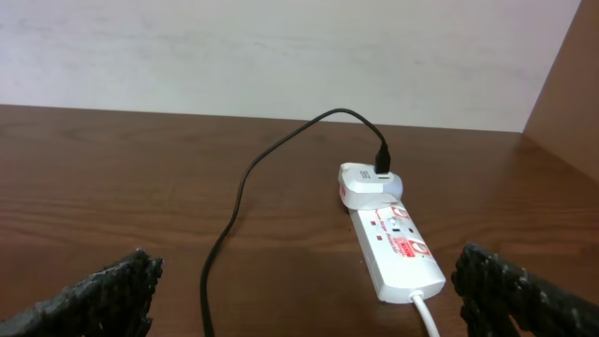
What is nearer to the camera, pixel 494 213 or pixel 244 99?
pixel 494 213

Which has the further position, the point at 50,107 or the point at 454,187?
the point at 50,107

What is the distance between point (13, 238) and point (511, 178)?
669mm

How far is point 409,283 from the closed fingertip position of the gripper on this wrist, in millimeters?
217

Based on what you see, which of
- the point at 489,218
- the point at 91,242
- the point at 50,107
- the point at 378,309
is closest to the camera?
the point at 378,309

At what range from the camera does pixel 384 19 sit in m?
0.529

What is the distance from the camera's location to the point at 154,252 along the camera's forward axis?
0.309 metres

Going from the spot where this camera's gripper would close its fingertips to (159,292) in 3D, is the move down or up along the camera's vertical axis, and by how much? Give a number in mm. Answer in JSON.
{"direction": "down", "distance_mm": 78}

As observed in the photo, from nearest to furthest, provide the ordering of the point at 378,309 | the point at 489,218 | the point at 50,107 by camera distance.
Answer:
1. the point at 378,309
2. the point at 489,218
3. the point at 50,107

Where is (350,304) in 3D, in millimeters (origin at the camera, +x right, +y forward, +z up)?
(49, 274, -125)

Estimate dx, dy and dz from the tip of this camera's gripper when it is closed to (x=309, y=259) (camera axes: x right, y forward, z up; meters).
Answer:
(0.013, 0.221, -0.062)

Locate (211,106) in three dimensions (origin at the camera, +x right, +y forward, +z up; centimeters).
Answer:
(-16.6, 59.6, 12.0)

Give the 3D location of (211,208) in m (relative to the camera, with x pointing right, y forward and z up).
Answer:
(-0.106, 0.375, -0.051)

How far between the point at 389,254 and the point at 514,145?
18.85 inches

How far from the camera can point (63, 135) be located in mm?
500

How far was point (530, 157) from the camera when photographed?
0.559m

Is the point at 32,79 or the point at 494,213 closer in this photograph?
the point at 494,213

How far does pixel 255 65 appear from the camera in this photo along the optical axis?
1.835 feet

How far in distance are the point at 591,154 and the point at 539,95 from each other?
0.533 feet

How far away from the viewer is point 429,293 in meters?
0.279

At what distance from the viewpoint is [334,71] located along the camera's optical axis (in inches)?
22.56

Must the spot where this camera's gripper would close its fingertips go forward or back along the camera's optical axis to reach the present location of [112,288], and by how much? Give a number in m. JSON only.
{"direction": "back", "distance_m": 0.019}

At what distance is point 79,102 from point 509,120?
0.875 meters

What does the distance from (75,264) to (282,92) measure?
16.76 inches

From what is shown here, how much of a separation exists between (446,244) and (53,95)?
0.709 m

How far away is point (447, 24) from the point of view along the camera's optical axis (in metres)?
0.538

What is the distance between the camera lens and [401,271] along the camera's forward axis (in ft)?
0.924
